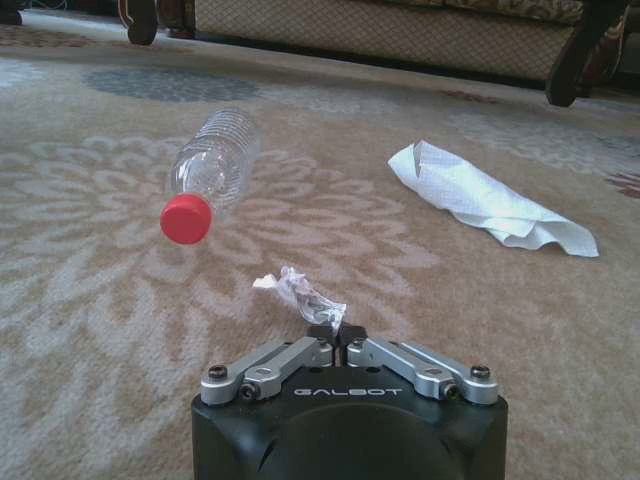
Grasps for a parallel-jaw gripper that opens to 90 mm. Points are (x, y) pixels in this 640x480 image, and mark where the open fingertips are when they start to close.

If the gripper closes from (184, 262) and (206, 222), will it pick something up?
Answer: Yes

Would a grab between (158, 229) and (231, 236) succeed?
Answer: Yes

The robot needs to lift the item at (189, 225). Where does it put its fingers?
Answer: [[146, 242], [226, 238]]

